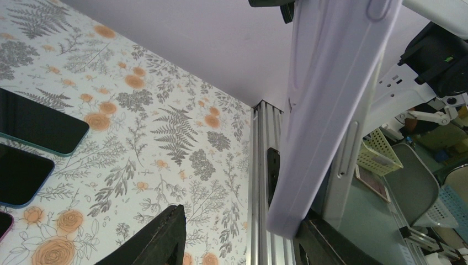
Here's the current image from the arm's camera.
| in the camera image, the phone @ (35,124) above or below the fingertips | above |
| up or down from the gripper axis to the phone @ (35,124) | down |
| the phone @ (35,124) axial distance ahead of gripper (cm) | 24 |
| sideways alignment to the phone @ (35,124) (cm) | left by 30 |
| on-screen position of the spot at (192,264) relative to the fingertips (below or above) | below |
